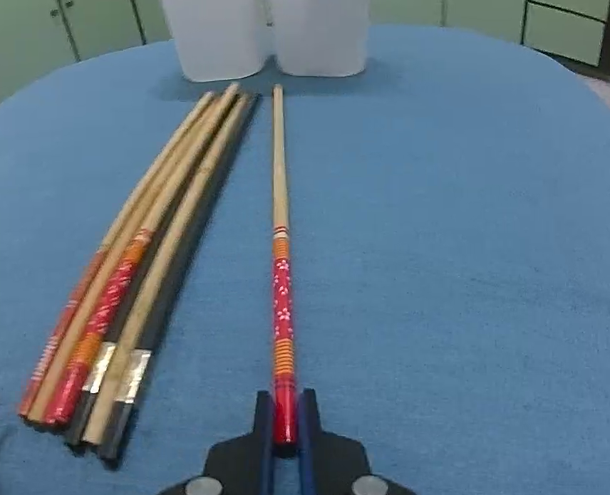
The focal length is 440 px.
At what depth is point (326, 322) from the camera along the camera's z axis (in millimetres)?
155

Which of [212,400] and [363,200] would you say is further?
[363,200]

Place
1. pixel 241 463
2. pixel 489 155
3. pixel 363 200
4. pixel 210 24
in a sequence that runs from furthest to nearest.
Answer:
pixel 210 24, pixel 489 155, pixel 363 200, pixel 241 463

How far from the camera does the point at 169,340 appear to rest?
0.504 feet

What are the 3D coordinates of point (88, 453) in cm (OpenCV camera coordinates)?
(-7.3, 6.8, 12.2)

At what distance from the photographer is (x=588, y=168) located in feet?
0.717

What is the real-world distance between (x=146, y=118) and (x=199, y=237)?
14.6 centimetres

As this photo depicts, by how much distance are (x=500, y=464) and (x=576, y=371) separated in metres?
0.048

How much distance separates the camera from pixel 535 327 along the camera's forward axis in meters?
0.146

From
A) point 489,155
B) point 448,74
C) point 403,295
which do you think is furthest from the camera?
point 448,74

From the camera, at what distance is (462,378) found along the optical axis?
0.134 m

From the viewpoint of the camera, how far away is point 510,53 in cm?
35.0

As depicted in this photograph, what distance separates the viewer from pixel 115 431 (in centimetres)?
12.4

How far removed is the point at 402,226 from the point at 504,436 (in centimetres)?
9.9

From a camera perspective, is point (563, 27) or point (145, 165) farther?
point (563, 27)

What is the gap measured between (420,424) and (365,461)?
4.5cm

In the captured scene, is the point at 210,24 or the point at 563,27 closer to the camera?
the point at 210,24

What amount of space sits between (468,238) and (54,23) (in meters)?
1.658

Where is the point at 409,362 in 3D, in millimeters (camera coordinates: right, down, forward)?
(35, 38, 141)

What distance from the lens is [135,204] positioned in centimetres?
20.9

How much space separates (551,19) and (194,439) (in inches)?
79.50

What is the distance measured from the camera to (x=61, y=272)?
184 millimetres

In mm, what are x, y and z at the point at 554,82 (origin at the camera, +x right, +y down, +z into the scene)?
(211, -145, 309)
